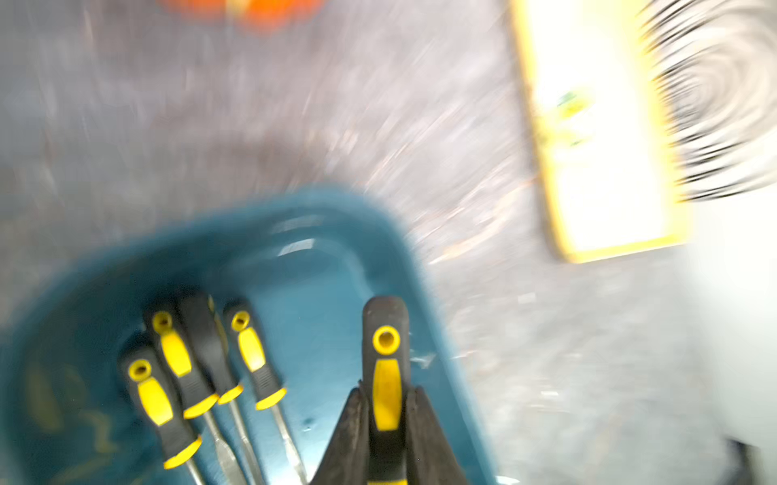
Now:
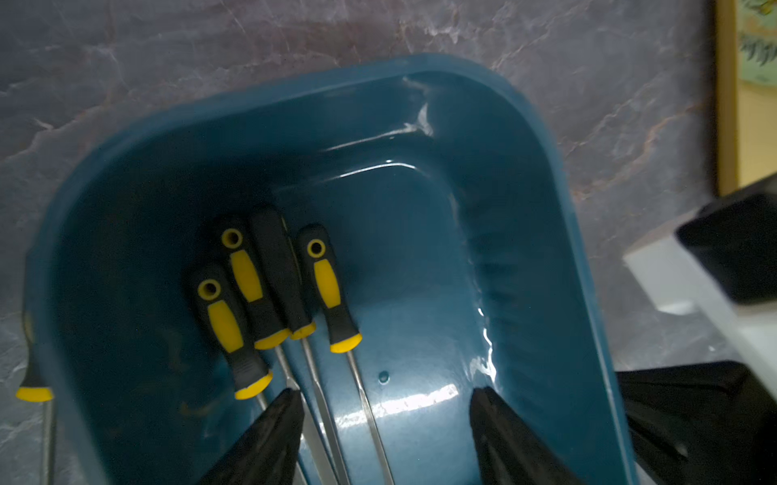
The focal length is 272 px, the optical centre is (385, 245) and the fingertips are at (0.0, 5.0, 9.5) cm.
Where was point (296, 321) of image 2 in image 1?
[223, 386]
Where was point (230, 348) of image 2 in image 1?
[160, 421]
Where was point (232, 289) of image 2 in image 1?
[162, 367]
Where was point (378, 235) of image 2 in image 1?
[297, 301]
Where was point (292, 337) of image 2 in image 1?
[220, 401]
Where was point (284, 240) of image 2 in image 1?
[210, 318]
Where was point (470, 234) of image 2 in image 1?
[371, 292]
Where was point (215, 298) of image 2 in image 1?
[145, 377]
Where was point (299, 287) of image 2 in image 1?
[226, 356]
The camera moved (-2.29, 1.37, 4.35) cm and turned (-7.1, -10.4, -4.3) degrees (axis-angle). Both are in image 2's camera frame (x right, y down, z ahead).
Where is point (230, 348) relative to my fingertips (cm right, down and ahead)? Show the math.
Match in image 1: (160, 421)
Lens distortion: small
With the camera's turn undone = (160, 421) rotated by (7.1, 10.4, 4.3) degrees = (234, 347)
Shift in x = 234 − 230 = 4 px, too small to triangulate
Depth ≈ 12.2 cm
Right of the camera ≈ -7.0 cm
Down from the camera ≈ 4.3 cm
From the fingertips = (right, down, depth) − fingertips = (-7.0, 4.3, 12.2) − (0.0, 5.0, 9.5) = (-7.0, -0.7, 2.7) cm
Would closing now pinch that exact spot? no
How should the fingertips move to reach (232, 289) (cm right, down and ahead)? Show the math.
Match in image 1: (162, 367)
Lens distortion: small, but non-square pixels can throw off triangulation
Depth ≈ 12.3 cm
Right of the camera = (x − centre x) × depth ÷ focal length = (232 − 385) × 12.3 ÷ 272 = -6.9 cm
Down from the camera = (y − centre y) × depth ÷ focal length = (289 − 245) × 12.3 ÷ 272 = 2.0 cm
From the fingertips = (right, down, depth) − fingertips = (-6.9, 2.0, 12.3) − (0.0, 5.0, 9.5) = (-6.9, -3.0, 2.8) cm
Would closing now pinch that exact spot? no
